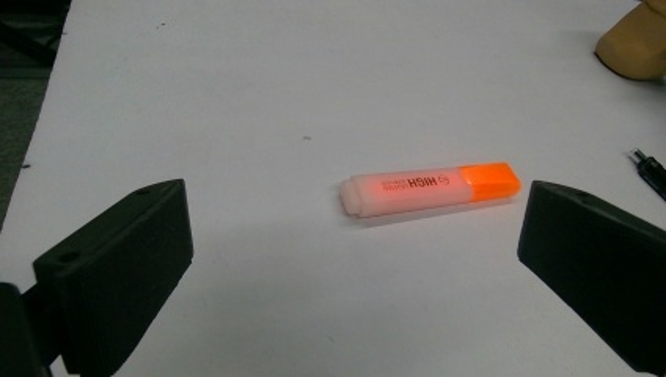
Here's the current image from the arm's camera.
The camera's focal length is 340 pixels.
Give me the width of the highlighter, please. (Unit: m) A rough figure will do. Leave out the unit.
0.02
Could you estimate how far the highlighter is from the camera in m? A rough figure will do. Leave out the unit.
0.20
